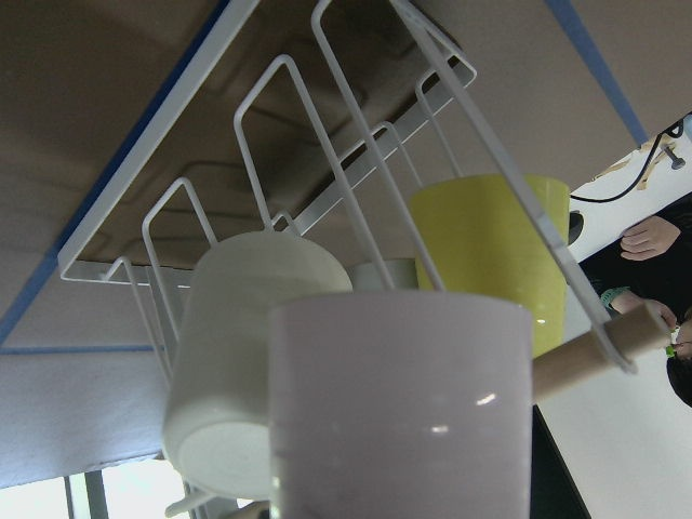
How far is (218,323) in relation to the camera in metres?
0.167

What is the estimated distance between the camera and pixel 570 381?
16.1 centimetres

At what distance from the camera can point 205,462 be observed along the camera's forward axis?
161mm

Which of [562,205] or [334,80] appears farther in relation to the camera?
[334,80]

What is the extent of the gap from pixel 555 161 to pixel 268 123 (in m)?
0.272

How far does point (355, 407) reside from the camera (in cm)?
9.7

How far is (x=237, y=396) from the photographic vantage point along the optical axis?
14.8 centimetres

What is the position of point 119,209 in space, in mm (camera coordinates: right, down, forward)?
(-125, -27, 274)

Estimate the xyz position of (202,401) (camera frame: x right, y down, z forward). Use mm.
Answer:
(-43, 43, 150)

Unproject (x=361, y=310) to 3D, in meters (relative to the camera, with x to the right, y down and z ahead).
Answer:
(0.003, 0.010, 0.098)

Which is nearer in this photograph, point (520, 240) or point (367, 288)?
point (520, 240)

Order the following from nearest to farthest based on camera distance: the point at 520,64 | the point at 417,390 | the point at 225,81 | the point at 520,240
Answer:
1. the point at 417,390
2. the point at 520,240
3. the point at 225,81
4. the point at 520,64

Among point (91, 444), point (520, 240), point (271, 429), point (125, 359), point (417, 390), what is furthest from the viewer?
point (91, 444)

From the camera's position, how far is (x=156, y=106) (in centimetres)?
22.7

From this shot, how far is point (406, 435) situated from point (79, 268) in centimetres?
26.8

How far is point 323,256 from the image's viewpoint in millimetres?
202

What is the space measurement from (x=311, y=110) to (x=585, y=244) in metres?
0.965

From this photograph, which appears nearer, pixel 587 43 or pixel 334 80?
pixel 334 80

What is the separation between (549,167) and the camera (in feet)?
1.402

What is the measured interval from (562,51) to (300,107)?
0.547 feet

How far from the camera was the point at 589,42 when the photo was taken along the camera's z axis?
0.303 m

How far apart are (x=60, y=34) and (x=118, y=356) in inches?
12.44

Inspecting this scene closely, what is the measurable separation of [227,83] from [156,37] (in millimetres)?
37
